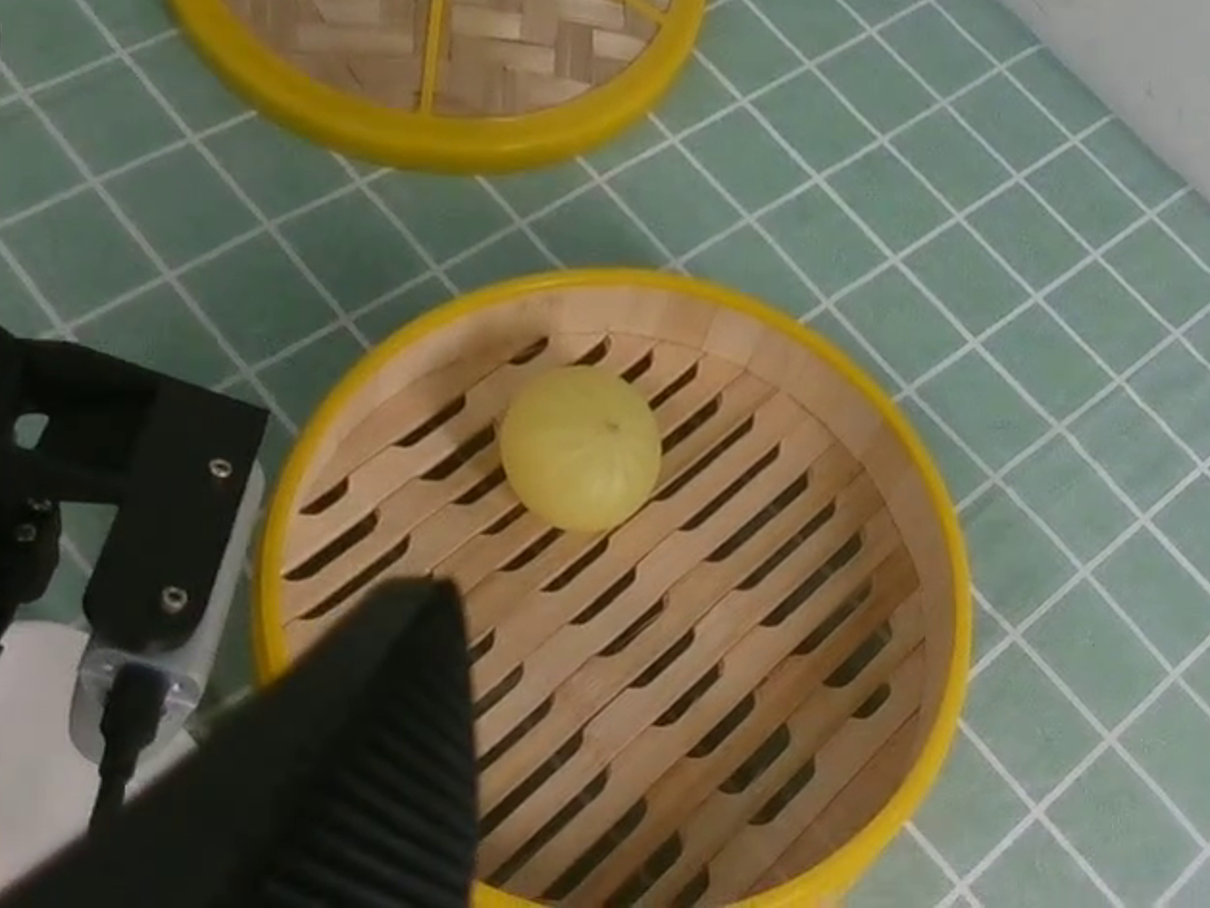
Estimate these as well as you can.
the yellow bun located at x=579, y=429 width, estimated:
2.1 in
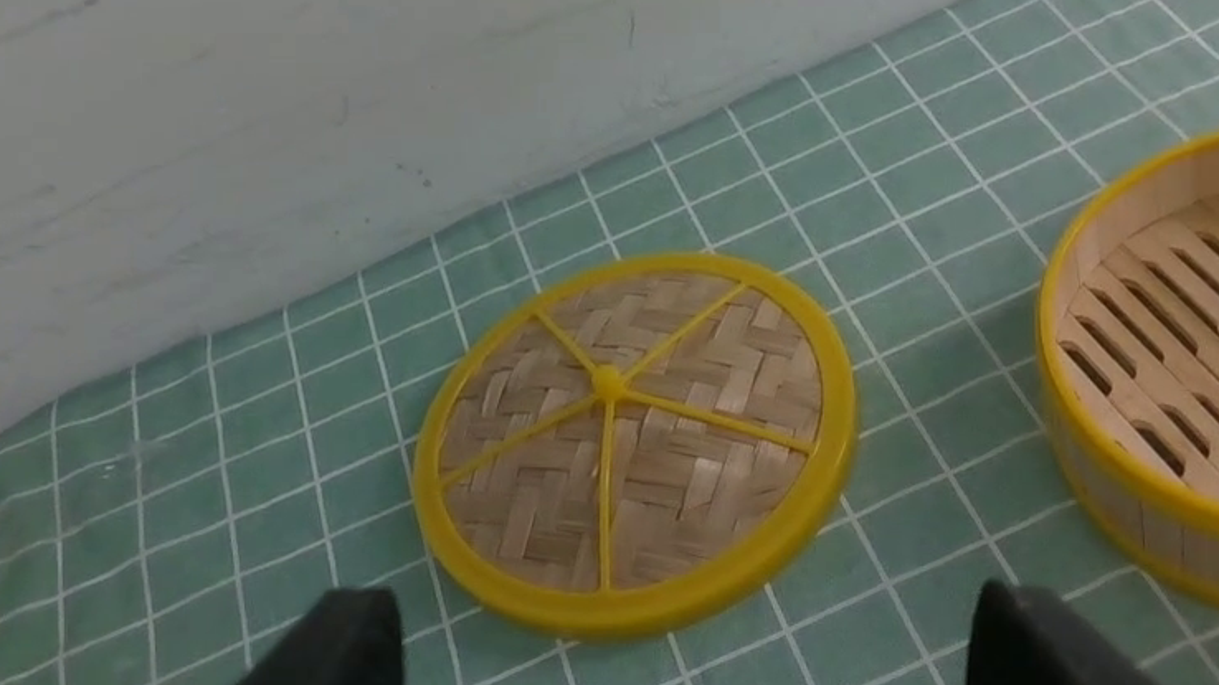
the woven lid located at x=646, y=410 width, estimated:
8.7 in
